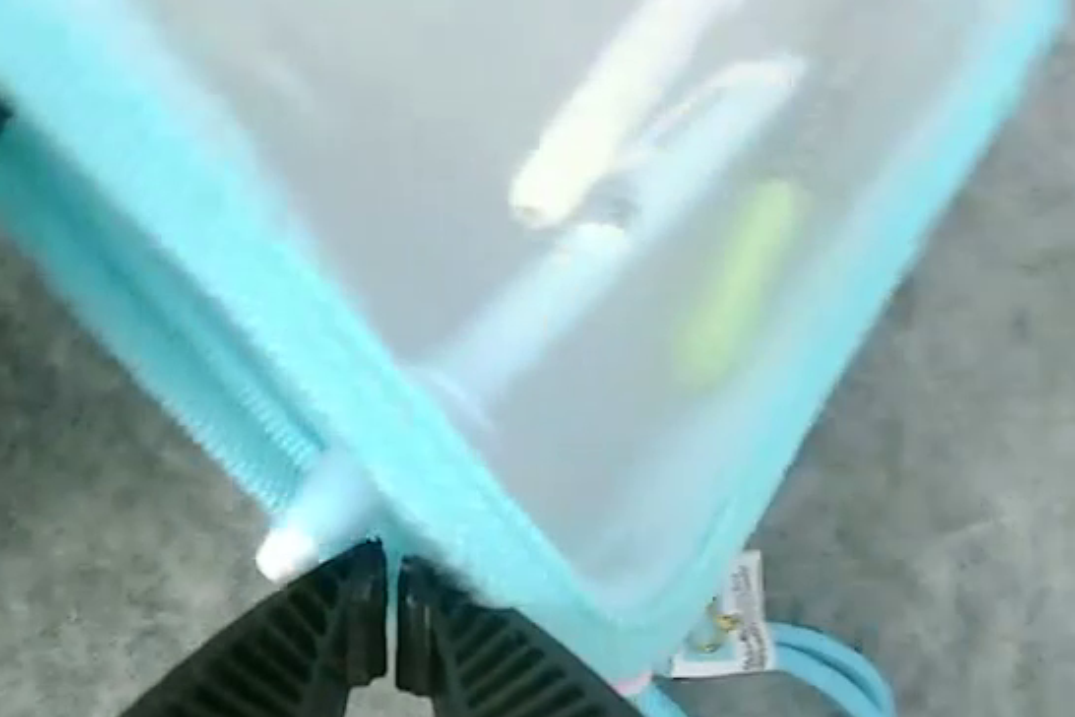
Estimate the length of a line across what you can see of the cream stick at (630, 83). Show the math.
True size ≈ 1.7 cm
Edge pixels: (596, 57), (657, 104)
Size in pixels = √((657 - 596)² + (104 - 57)²) = 77 px
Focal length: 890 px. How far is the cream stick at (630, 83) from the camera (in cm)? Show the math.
Depth = focal length · true size / size in pixels = 890 · 1.7 / 77 = 19.6 cm
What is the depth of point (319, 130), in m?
0.19
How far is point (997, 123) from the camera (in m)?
0.21
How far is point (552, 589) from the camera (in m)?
0.12
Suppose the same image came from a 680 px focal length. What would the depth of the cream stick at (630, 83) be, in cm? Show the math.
Depth = focal length · true size / size in pixels = 680 · 1.7 / 77 = 15.0 cm
